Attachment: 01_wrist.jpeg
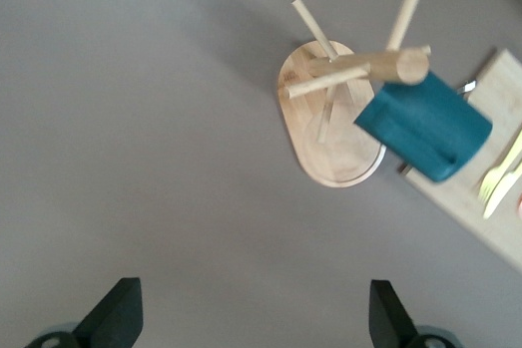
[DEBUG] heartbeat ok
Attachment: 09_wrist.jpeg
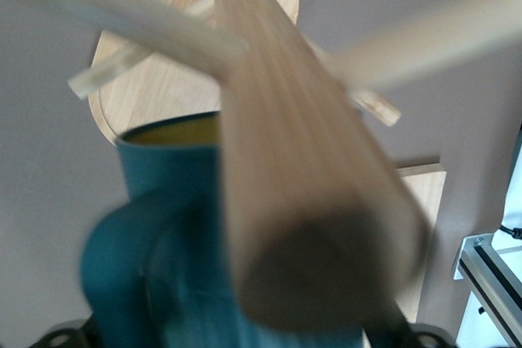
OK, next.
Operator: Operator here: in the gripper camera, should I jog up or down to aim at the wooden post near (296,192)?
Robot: Up
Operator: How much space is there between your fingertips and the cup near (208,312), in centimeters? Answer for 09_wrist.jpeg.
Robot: ~6.2 centimeters
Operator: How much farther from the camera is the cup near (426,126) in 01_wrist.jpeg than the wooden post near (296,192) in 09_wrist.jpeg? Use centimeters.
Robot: 24.9 centimeters
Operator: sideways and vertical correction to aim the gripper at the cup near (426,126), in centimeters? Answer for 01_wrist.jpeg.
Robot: 12.8 centimeters to the right and 7.3 centimeters up
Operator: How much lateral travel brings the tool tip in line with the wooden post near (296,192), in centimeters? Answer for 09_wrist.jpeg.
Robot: 1.3 centimeters to the right
